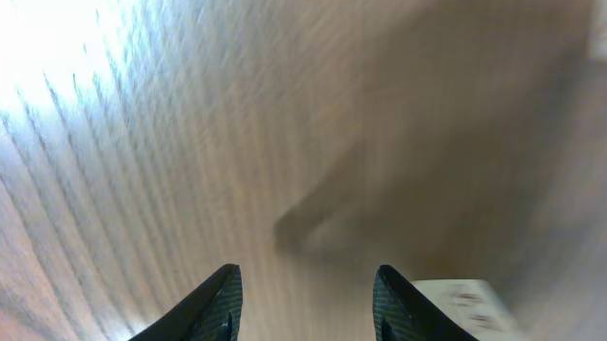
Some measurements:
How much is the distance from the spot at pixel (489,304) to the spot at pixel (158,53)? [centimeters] About 15.8 cm
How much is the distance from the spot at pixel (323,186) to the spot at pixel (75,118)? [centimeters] About 7.7 cm
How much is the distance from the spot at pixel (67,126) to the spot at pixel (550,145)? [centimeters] About 15.2 cm
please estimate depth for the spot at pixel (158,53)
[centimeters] About 8.3 cm
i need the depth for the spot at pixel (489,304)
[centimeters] About 13.4 cm
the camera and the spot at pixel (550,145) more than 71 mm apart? Yes
